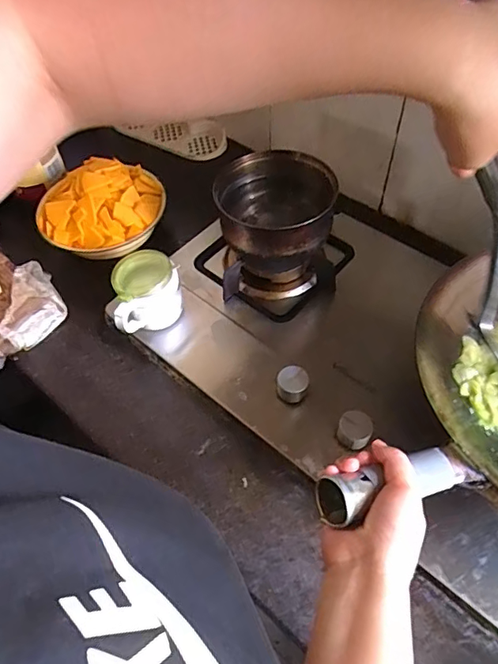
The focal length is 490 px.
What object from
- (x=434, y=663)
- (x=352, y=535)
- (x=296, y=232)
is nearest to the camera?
(x=352, y=535)

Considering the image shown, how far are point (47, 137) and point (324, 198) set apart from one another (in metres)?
0.501

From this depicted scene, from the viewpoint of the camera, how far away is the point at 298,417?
0.638m

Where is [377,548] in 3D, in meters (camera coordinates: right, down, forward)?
(0.081, 0.136, 0.310)

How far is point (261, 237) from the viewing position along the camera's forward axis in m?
0.667

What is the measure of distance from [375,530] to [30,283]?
632 millimetres

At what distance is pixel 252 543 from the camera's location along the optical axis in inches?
21.85

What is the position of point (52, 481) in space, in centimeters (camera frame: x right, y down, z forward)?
(-8.0, 6.1, 20.2)

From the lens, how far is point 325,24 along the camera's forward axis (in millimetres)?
215

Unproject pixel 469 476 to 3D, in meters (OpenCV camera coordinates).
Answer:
(0.184, 0.120, 0.409)

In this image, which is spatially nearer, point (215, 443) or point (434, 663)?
point (434, 663)

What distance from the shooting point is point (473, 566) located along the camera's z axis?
1.703 feet

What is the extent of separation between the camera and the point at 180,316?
2.348 feet

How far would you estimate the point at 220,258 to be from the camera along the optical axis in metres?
0.805

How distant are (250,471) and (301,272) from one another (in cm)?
32.2

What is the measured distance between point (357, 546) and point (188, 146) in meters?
0.891

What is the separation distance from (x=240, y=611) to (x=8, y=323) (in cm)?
59.7

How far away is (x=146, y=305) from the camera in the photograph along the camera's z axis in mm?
669

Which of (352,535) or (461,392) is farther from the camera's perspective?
(461,392)

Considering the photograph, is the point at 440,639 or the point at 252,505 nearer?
the point at 440,639

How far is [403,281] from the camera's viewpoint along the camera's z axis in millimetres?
747

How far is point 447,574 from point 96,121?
1.745ft

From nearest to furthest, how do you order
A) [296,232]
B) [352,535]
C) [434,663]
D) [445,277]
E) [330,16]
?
1. [330,16]
2. [352,535]
3. [434,663]
4. [445,277]
5. [296,232]
